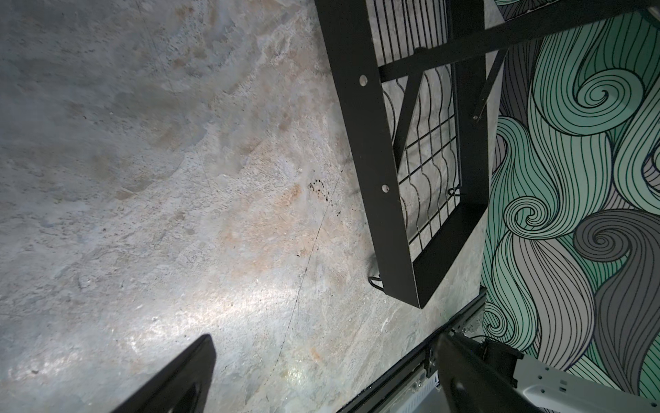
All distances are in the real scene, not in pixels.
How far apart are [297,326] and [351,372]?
0.445 ft

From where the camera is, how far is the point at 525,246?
0.67m

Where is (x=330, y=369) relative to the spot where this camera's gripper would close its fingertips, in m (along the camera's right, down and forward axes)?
(0.007, 0.138, 0.199)

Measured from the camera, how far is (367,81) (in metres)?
0.20

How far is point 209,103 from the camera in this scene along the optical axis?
0.17 m

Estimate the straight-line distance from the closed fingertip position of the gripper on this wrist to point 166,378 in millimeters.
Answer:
55

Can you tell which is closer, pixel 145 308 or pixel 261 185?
pixel 145 308

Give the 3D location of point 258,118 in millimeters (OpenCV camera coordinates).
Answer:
(-58, -74, 200)

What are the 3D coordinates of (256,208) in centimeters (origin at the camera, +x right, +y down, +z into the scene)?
(-6.2, -0.2, 20.8)

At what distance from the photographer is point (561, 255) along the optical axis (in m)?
0.62

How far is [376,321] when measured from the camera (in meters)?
0.35

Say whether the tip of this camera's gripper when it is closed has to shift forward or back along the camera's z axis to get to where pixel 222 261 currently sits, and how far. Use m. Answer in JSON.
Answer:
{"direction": "forward", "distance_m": 0.098}

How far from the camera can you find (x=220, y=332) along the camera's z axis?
198 millimetres

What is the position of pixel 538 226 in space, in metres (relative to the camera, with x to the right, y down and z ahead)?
(0.595, 0.040, 0.644)

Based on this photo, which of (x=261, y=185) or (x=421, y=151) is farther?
(x=421, y=151)

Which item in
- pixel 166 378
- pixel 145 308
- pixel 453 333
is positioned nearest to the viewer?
pixel 166 378

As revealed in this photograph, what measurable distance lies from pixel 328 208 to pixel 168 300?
163 millimetres

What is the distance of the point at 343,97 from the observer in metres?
0.22

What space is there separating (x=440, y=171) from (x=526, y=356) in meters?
0.35

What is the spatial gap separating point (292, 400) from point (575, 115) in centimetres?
85.9

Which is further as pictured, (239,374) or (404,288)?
(404,288)

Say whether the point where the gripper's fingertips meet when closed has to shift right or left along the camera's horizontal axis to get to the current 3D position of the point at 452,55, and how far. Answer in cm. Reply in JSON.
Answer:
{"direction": "right", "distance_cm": 8.4}

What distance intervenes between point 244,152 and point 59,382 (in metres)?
0.18

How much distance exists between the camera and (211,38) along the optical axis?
171 mm

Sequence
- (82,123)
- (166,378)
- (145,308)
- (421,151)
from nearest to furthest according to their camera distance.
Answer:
1. (166,378)
2. (82,123)
3. (145,308)
4. (421,151)

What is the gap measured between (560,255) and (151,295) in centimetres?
88.2

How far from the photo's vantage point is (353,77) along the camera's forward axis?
8.04 inches
